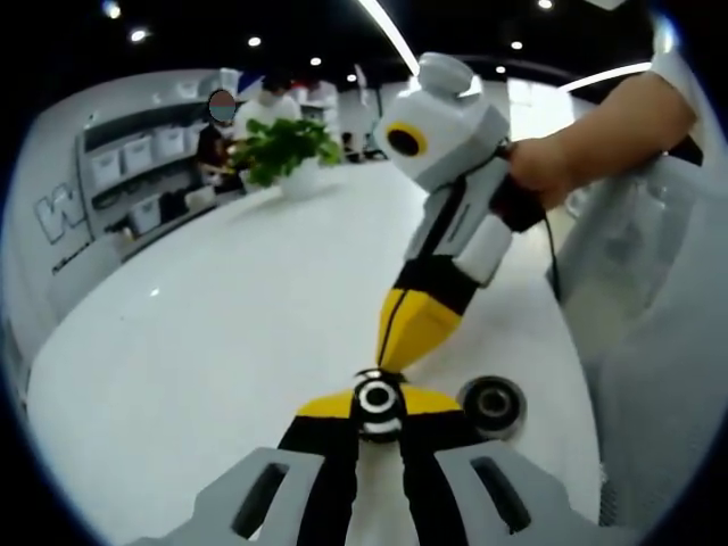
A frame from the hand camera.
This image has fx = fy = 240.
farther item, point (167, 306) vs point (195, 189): point (195, 189)
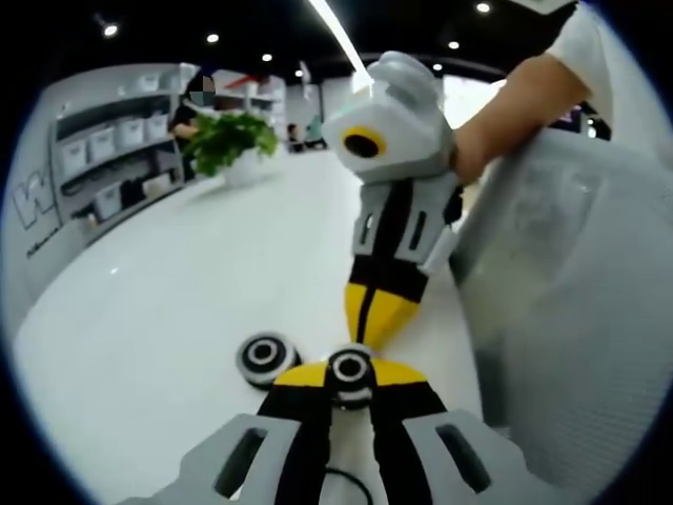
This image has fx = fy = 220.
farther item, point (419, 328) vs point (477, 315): point (477, 315)
